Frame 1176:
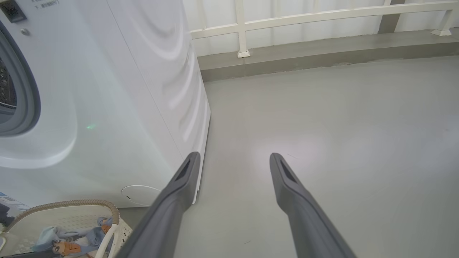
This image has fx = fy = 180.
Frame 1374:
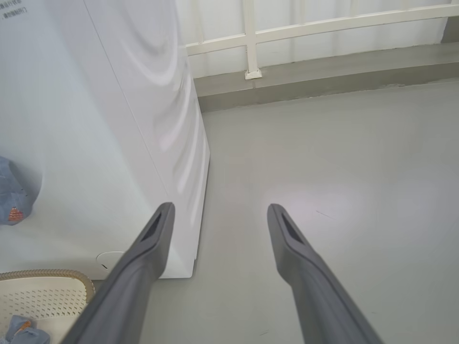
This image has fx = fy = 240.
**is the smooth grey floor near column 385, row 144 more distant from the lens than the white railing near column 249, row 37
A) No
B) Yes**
A)

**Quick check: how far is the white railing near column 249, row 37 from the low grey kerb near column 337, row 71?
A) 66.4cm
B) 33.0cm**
B)

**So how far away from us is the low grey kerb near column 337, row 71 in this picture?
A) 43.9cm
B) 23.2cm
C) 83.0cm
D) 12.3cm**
C)

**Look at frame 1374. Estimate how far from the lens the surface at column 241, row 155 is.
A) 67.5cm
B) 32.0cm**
A)

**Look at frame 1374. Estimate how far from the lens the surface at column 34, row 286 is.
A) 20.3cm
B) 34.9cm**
B)

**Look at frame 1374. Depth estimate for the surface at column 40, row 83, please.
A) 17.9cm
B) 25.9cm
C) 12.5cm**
A)

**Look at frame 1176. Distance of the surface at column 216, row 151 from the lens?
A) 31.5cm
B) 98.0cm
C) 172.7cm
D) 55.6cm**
D)

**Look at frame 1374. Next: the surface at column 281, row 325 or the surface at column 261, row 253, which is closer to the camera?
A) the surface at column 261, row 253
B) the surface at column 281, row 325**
B)

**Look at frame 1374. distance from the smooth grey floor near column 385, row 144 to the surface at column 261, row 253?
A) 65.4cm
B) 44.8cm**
B)

